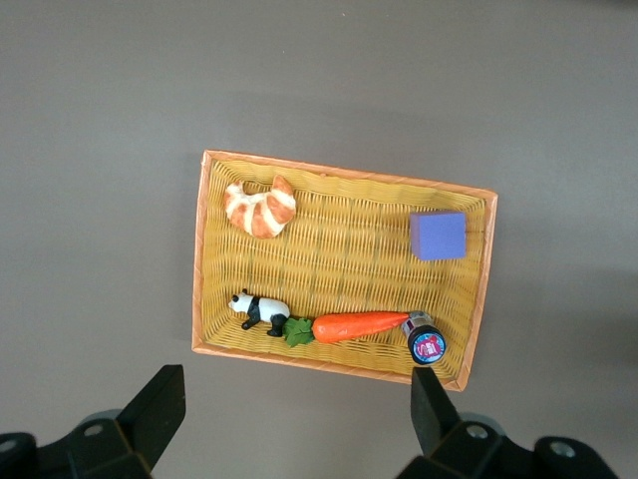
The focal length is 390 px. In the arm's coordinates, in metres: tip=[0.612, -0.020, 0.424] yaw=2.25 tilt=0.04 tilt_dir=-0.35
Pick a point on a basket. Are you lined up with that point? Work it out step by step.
Basket: pixel (342, 258)
Where the gripper would land: (324, 255)
Gap right in the picture ≈ 0.028 m
Gap up in the picture ≈ -0.006 m
Picture right, in the arm's axes = (cos(yaw), sin(yaw)) = (cos(2.25), sin(2.25)) = (-0.628, 0.778)
Picture up, in the arm's axes = (-sin(yaw), cos(yaw)) = (-0.778, -0.628)
Move = gap right × picture right + gap up × picture up = 0.028 × (-0.628, 0.778) + (-0.006) × (-0.778, -0.628) = (-0.013, 0.026) m
Goal = tip + move = (0.612, -0.020) + (-0.013, 0.026) = (0.599, 0.006) m
Length of the move = √((-0.013)² + 0.026²) = 0.029 m
Lined up (within 0.02 m)? 0.029 ≥ 0.02, so no
